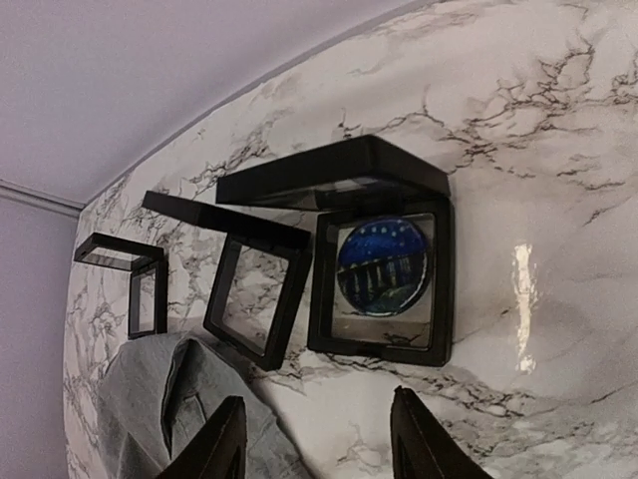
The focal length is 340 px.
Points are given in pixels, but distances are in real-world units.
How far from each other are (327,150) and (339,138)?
0.106m

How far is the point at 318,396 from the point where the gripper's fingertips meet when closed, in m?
0.077

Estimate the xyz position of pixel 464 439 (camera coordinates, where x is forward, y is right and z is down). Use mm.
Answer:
(115, 63, 83)

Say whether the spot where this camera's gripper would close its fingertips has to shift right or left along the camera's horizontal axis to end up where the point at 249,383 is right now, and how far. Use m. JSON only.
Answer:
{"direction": "left", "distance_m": 0.039}

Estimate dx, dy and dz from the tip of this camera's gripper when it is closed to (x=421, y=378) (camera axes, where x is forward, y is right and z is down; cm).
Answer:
(4.1, 4.6, 0.9)

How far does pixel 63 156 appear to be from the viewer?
0.433 m

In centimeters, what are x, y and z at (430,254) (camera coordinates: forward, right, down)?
(13.5, 4.9, 0.7)

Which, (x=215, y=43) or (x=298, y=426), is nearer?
(x=298, y=426)

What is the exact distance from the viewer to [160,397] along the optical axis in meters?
0.228

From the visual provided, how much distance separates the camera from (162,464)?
231 millimetres

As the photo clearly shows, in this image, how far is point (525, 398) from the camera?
105 millimetres

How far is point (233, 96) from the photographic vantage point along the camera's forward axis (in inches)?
11.43

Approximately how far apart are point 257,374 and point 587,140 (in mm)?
210

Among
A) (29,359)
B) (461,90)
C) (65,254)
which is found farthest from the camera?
(65,254)

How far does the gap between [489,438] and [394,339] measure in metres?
0.062

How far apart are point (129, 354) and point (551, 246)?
308 millimetres

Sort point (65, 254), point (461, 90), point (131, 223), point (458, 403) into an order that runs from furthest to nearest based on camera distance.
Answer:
point (65, 254) → point (131, 223) → point (461, 90) → point (458, 403)

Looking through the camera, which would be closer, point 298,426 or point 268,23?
point 298,426

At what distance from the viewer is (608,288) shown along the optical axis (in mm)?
94

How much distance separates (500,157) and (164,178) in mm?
316

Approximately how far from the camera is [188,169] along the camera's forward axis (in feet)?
1.003

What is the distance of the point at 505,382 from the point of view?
4.39 inches

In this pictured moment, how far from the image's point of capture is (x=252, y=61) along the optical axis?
0.881 ft

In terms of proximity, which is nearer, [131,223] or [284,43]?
[284,43]

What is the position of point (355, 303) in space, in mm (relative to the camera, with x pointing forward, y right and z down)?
(146, 19, 29)

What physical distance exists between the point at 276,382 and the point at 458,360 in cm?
10.3

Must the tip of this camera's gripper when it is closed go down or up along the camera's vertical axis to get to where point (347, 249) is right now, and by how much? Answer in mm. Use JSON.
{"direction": "up", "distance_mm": 46}
